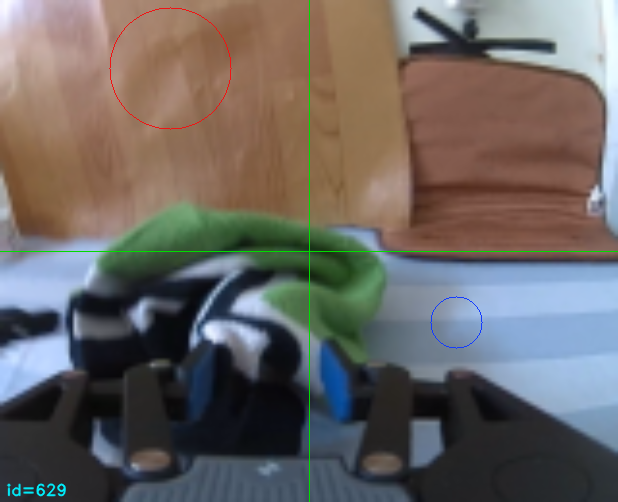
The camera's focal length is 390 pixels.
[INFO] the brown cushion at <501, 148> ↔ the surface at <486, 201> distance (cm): 8.1
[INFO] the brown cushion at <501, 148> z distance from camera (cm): 50.6
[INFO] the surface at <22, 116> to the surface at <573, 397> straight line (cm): 90.5
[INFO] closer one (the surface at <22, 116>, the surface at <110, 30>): surface at <110, 30>
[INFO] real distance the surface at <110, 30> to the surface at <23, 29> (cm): 20.9
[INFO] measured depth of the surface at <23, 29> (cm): 49.2
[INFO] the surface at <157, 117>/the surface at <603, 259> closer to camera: surface at <603, 259>
